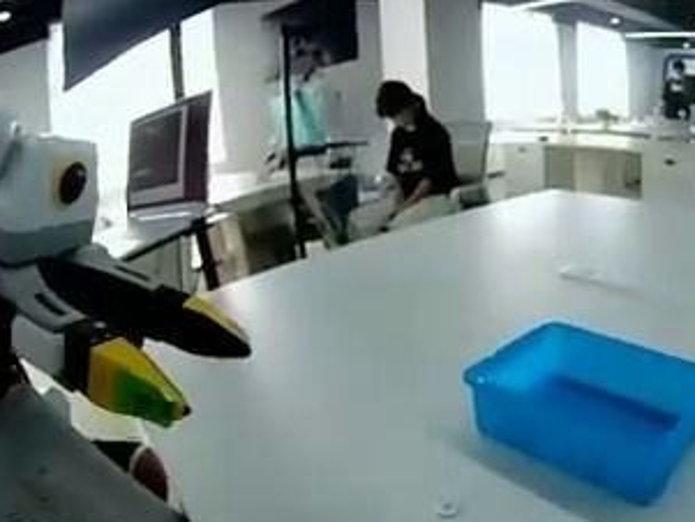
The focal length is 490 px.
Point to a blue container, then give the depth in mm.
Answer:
[594,405], 354 mm

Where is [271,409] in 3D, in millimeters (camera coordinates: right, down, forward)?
(-78, 138, 456)

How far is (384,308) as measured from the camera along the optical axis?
0.647 metres

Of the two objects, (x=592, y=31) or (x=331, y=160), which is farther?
(x=592, y=31)

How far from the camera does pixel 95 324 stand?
8.53 inches

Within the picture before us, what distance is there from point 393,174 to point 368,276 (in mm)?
1954

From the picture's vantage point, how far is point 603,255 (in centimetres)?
71.8

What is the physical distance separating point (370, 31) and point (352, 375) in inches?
185.76

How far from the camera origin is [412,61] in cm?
425.2

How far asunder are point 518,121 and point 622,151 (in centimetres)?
205.6

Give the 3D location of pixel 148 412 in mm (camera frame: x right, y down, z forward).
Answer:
(-90, 60, 195)

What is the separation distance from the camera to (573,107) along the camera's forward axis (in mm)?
5121

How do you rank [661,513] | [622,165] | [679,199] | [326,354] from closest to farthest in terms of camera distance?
[661,513] < [326,354] < [679,199] < [622,165]

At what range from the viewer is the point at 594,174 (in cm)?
298.1

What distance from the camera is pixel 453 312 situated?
1.958ft

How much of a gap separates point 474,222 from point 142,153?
2.606 feet

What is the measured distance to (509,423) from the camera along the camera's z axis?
327 millimetres

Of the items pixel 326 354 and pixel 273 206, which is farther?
pixel 273 206
